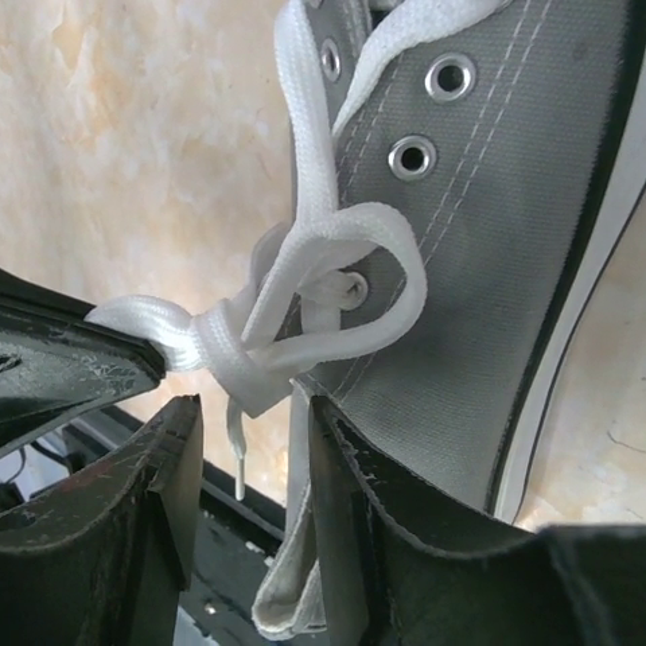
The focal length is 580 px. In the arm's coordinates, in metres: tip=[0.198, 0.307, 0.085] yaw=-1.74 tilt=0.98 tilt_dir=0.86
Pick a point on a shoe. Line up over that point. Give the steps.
Shoe: pixel (486, 111)
Where the gripper would land: (428, 333)
Offset right in the image ≈ 0.035 m
Offset up in the image ≈ 0.073 m
Image right, in the arm's axes = (cos(yaw), sin(yaw)) = (cos(-1.74), sin(-1.74)) = (-0.168, -0.986)
Image up, in the arm's axes = (-sin(yaw), cos(yaw)) = (0.986, -0.168)
Move = offset right × image right + offset up × image up = 0.035 × (-0.168, -0.986) + 0.073 × (0.986, -0.168) = (0.066, -0.047) m
Target = tip + move = (0.198, 0.307) + (0.066, -0.047) = (0.264, 0.260) m
Distance to move = √(0.066² + (-0.047)²) = 0.081 m
Lined up before the move (within 0.02 m)? 0.081 ≥ 0.02, so no
